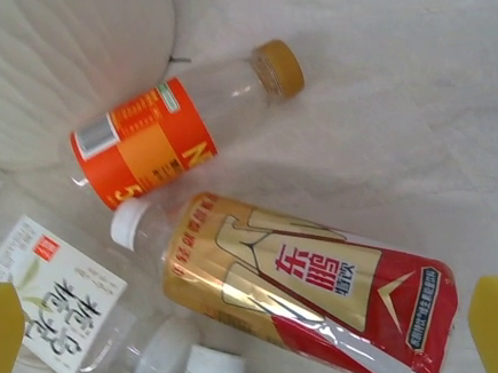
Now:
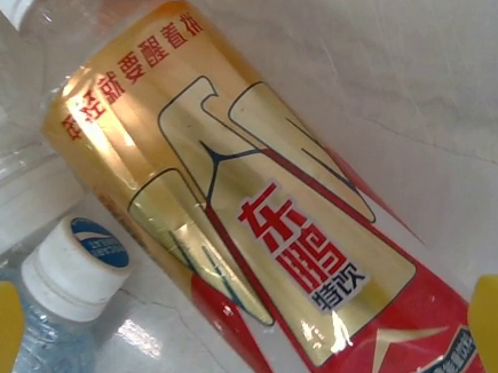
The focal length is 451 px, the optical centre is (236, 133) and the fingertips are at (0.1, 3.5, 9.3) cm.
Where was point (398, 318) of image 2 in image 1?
[384, 278]
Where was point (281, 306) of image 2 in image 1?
[322, 305]
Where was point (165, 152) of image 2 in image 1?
[226, 256]
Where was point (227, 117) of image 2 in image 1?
[247, 226]
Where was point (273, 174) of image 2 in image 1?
[281, 240]
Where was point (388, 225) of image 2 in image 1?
[357, 239]
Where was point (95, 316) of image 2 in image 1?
out of view
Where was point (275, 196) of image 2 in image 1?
[287, 249]
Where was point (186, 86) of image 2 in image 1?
[222, 222]
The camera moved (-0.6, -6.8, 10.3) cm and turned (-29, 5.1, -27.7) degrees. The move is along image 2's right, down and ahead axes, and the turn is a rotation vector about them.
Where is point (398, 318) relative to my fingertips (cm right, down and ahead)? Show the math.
Match in image 1: (384, 278)
Lens distortion: small
Without the rotation = (384, 278) rotated by (29, -5.1, 27.7) degrees = (309, 91)
Shift in y = 91 - 318 = -227 px
Pixels from centre = 91 - 133 = -42 px
Depth = (focal length * move down - pixels from centre * move ahead) / shift = (451 * (-6.8) - (-42) * 10.3) / (-227) = (-3066.8 - (-432.6)) / (-227) = -2634.2 / (-227) = 11.6 cm
Right of the camera = (x - centre x) * depth / focal length = (398 - 236) * 11.6 / 451 = 4.2 cm
Down from the camera = (y - centre y) * depth / focal length = (318 - 133) * 11.6 / 451 = 4.8 cm
Offset = (right, down, depth) - fingertips = (4.2, 4.8, 11.6) - (0.1, 3.5, 9.3) = (4.1, 1.3, 2.3) cm
Between the fingers? no
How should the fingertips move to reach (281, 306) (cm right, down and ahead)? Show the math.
Match in image 1: (322, 305)
Lens distortion: small
Without the rotation = (322, 305) rotated by (29, -5.1, 27.7) degrees = (247, 86)
Shift in y = 86 - 306 = -220 px
Pixels from centre = 86 - 133 = -47 px
Depth = (focal length * move down - pixels from centre * move ahead) / shift = (451 * (-6.8) - (-47) * 10.3) / (-220) = (-3066.8 - (-484.1)) / (-220) = -2582.7 / (-220) = 11.7 cm
Right of the camera = (x - centre x) * depth / focal length = (281 - 236) * 11.7 / 451 = 1.2 cm
Down from the camera = (y - centre y) * depth / focal length = (306 - 133) * 11.7 / 451 = 4.5 cm
Offset = (right, down, depth) - fingertips = (1.2, 4.5, 11.7) - (0.1, 3.5, 9.3) = (1.1, 1.0, 2.4) cm
Between the fingers? no
